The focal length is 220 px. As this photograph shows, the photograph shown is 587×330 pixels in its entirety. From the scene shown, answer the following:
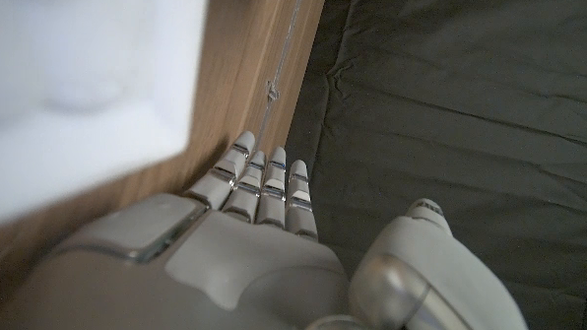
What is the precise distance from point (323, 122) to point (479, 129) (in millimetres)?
404

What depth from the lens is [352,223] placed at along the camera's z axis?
542mm

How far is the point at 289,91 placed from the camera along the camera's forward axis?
0.418 m

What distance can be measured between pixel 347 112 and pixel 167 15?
20.25 inches

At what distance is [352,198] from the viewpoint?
1.796 ft

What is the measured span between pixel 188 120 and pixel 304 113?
461 millimetres

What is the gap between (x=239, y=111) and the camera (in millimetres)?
206

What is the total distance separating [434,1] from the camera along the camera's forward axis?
0.590m

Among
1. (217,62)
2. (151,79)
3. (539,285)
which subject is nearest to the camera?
(151,79)

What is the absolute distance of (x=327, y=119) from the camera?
0.568 meters

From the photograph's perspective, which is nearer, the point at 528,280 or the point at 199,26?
the point at 199,26

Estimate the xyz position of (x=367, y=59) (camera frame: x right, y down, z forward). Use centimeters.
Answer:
(19.8, -25.7, 58.1)

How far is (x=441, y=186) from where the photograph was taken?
54.4cm

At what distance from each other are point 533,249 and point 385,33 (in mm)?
637

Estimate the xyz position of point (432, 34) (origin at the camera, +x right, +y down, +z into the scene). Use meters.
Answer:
(0.373, -0.320, 0.582)

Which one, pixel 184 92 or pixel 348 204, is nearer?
pixel 184 92

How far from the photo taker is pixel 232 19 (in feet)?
0.495

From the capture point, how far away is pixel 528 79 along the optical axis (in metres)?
0.563

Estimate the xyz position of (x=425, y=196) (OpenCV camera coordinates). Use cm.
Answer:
(33.7, 7.4, 54.3)

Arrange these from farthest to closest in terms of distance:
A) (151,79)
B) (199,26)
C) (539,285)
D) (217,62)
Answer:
(539,285) → (217,62) → (199,26) → (151,79)

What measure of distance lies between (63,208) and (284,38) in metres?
0.281

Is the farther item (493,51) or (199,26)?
(493,51)

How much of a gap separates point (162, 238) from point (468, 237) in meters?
0.687
